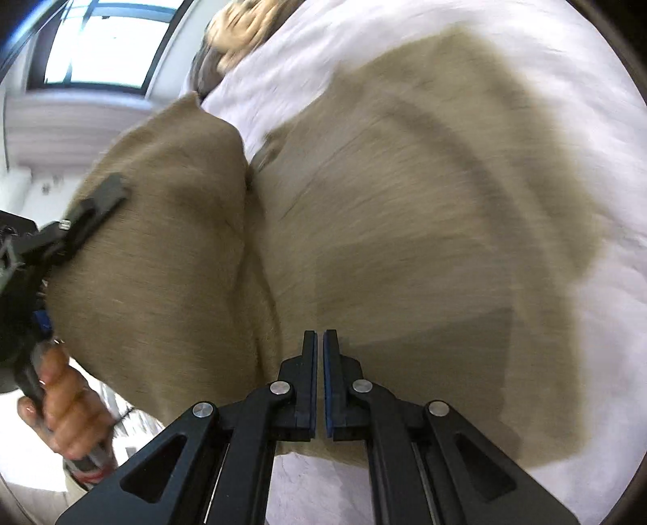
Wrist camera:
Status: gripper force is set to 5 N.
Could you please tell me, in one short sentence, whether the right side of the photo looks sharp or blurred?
The right side of the photo looks blurred.
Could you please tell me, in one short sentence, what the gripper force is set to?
The gripper force is set to 5 N.
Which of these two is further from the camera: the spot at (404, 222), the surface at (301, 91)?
the surface at (301, 91)
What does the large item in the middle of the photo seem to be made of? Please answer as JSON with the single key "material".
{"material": "fabric"}
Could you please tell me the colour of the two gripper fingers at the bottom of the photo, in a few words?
Black
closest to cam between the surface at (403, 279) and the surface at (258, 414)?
the surface at (258, 414)
